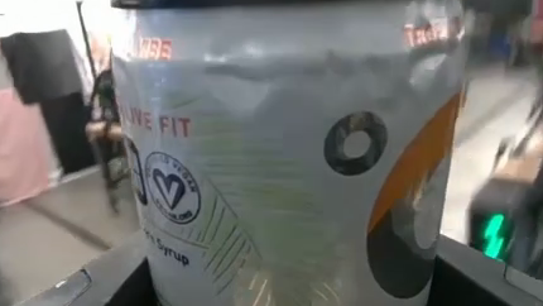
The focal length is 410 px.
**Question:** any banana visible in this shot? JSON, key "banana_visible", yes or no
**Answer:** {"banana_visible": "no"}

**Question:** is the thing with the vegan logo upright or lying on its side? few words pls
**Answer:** Upright

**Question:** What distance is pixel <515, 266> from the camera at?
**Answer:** about 1.59m

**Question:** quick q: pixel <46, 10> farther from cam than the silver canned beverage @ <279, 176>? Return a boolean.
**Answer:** true

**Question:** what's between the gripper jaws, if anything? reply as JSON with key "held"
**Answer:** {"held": "silver-white container with printed label"}

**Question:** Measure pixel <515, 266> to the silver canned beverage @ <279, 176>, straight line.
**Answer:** about 1.84m

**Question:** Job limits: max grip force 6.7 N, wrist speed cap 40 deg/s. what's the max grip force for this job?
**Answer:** The max grip force is 6.7 N.

